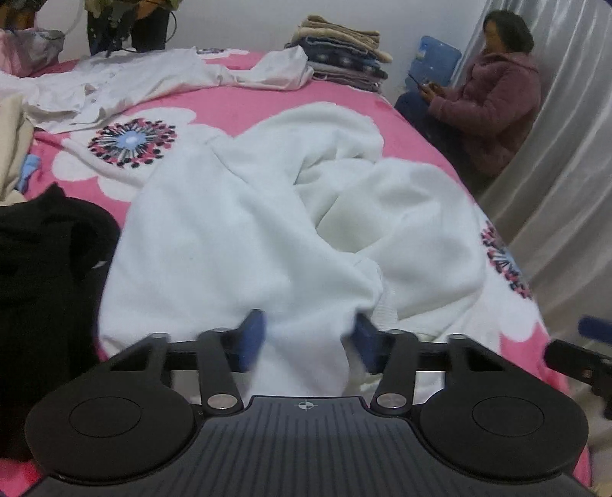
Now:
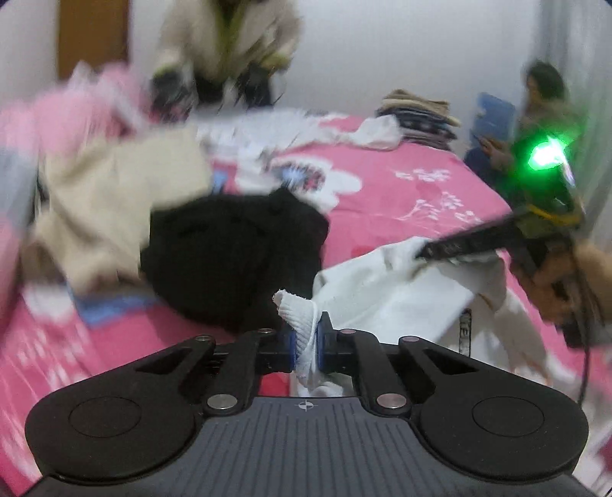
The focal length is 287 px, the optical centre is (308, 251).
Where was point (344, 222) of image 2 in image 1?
hidden
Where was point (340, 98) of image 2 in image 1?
[255, 35]
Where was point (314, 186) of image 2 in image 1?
[154, 153]
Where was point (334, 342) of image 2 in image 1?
on the gripper
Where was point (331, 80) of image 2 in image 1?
[246, 16]
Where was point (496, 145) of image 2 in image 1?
[438, 90]
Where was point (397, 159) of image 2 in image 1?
[298, 102]
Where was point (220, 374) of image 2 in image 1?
on the gripper
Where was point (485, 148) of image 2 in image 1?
[424, 93]
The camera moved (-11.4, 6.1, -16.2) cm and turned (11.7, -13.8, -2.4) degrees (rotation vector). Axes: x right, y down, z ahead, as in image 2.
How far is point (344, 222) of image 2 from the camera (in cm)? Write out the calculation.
In image 1: hidden, so can't triangulate
Estimated depth ≈ 42.2 cm
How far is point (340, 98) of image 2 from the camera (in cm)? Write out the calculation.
In image 1: (255, 35)
Lens distortion: too large to triangulate
Estimated depth ≈ 150.1 cm
